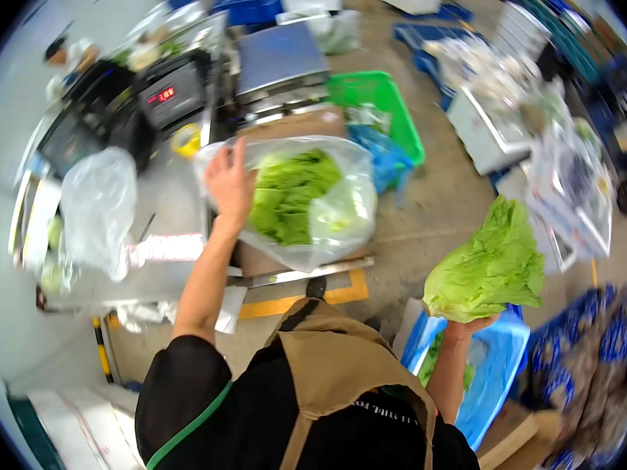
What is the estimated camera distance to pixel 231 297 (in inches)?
38.28

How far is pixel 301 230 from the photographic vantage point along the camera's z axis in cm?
63.1

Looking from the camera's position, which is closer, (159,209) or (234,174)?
(234,174)

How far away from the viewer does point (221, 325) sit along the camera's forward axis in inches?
38.40

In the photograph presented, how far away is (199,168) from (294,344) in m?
0.347

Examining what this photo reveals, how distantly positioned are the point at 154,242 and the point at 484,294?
2.665ft

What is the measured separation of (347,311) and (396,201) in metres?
0.682

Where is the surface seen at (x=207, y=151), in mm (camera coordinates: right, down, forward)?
(-204, -160, 411)

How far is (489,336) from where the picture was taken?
72.6 centimetres

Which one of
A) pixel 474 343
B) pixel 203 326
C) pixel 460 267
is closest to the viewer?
pixel 460 267

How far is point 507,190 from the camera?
93.7cm

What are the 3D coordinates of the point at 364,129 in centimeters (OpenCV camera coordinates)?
(32.3, -67.4, 141.0)

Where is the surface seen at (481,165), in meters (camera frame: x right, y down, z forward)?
(0.936, -0.398, 1.073)

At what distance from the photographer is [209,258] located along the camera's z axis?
0.368 metres

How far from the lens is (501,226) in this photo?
26.5cm

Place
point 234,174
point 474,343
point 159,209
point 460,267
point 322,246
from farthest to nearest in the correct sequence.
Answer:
point 474,343 → point 159,209 → point 322,246 → point 234,174 → point 460,267

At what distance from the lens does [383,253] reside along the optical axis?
4.356 feet

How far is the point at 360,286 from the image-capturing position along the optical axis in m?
1.299

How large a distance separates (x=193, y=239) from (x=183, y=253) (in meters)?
0.052

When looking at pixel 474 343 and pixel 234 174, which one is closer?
pixel 234 174

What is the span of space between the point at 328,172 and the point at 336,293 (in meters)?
0.874

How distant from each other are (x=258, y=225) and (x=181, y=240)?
0.243 meters

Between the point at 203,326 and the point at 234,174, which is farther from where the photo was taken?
the point at 234,174
